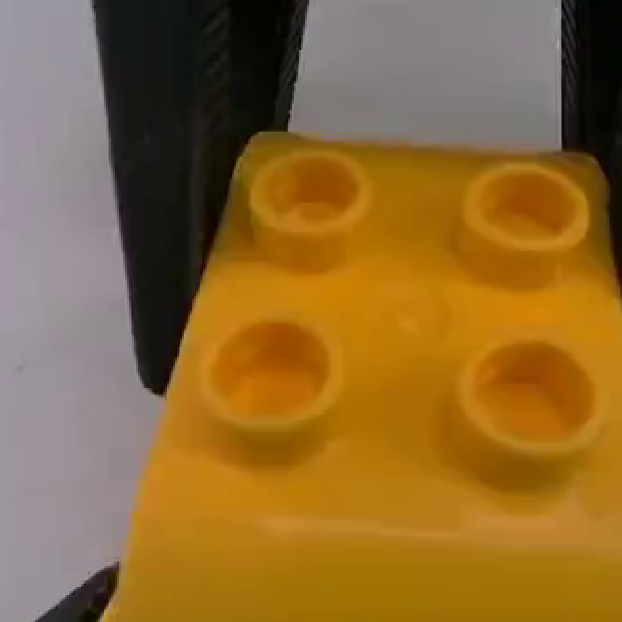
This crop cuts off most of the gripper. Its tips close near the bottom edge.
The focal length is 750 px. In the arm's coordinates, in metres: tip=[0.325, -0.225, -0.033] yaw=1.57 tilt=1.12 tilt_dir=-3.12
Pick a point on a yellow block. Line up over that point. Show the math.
Yellow block: pixel (407, 463)
Spot straight below the gripper: (369, 605)
Error right in the picture ≈ 0.005 m
Error up in the picture ≈ -0.006 m (as if seen from straight overhead; perspective puts the point's pixel above the landing spot)
Picture right, in the arm's axes = (cos(yaw), sin(yaw)) = (cos(1.57), sin(1.57)) = (0.001, 1.000)
Picture up, in the arm's axes = (-sin(yaw), cos(yaw)) = (-1.000, 0.001)
Move = error right · picture right + error up · picture up = 0.005 · (0.001, 1.000) + (-0.006) · (-1.000, 0.001) = (0.006, 0.005) m
Target = tip + move = (0.325, -0.225) + (0.006, 0.005) = (0.331, -0.220) m
Length of the move = √(0.006² + 0.005²) = 0.008 m
Already lined up (within 0.02 m)? 0.008 < 0.02, so yes
